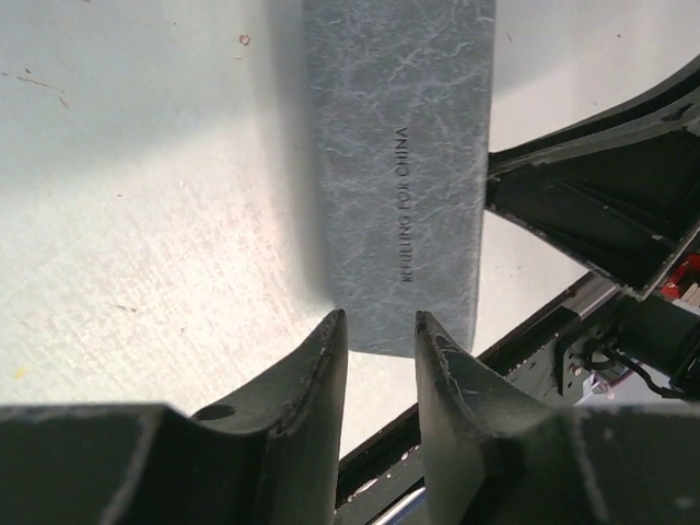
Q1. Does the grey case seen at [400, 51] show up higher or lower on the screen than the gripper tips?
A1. Higher

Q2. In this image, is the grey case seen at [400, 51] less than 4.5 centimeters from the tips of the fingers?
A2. No

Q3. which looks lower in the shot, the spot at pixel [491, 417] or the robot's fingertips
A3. The spot at pixel [491, 417]

